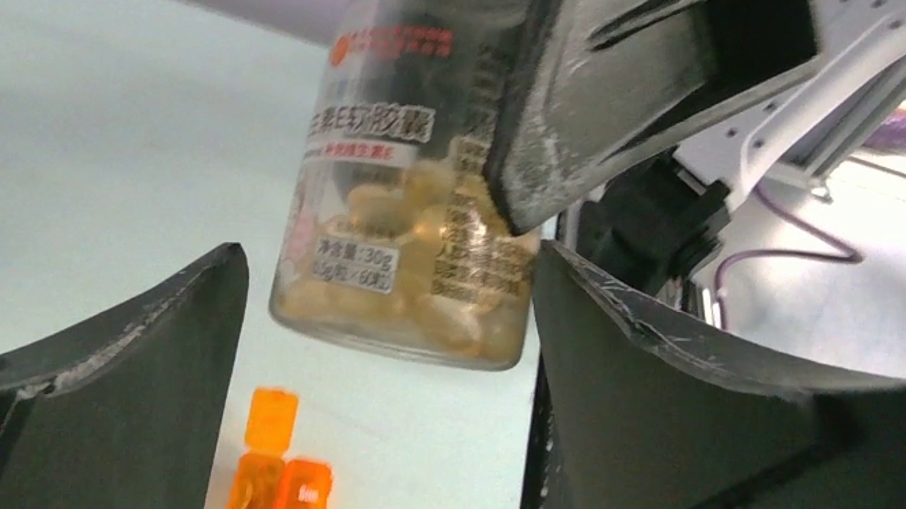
(1) Are my finger tips less than 4 cm off from the bottle near x=404, y=266?
Solution: no
